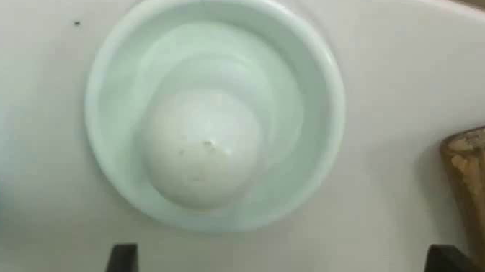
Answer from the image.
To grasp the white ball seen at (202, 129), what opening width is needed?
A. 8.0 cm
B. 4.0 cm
B.
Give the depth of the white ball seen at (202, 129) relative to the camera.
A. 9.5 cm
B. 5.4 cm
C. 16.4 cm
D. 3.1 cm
C.
